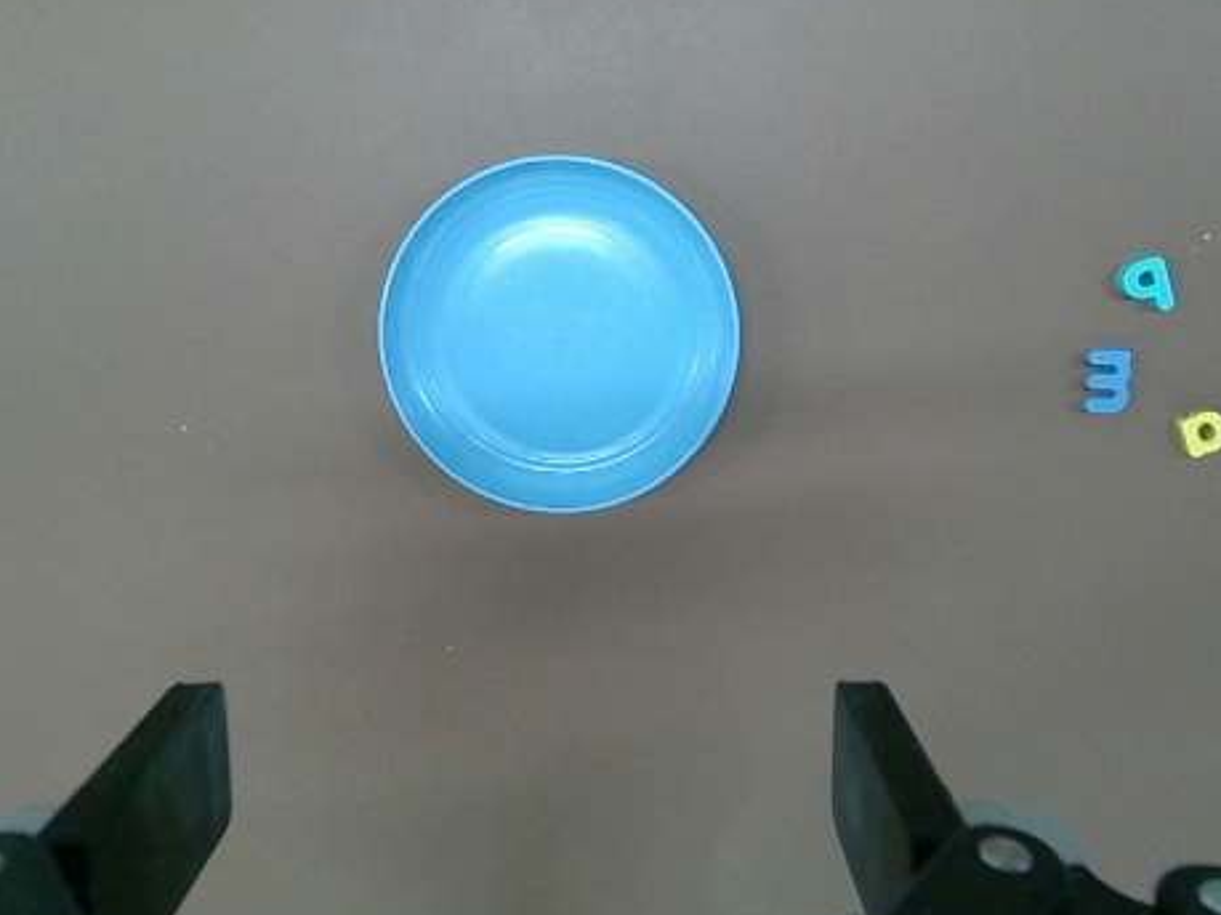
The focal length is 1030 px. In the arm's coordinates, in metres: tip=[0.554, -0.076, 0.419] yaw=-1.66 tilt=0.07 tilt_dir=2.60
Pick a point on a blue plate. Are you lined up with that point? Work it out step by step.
Blue plate: pixel (557, 317)
Going straight down, the gripper lands at: (604, 315)
Offset right in the picture ≈ -0.026 m
Offset up in the picture ≈ -0.001 m
Picture right, in the arm's axes = (cos(yaw), sin(yaw)) = (cos(-1.66), sin(-1.66)) = (-0.089, -0.996)
Picture up, in the arm's axes = (-sin(yaw), cos(yaw)) = (0.996, -0.089)
Move = offset right * picture right + offset up * picture up = -0.026 * (-0.089, -0.996) + (-0.001) * (0.996, -0.089) = (0.001, 0.026) m
Target = tip + move = (0.554, -0.076) + (0.001, 0.026) = (0.555, -0.050) m
Length of the move = sqrt(0.001^2 + 0.026^2) = 0.026 m
Lined up (within 0.02 m)? 0.026 >= 0.02, so no
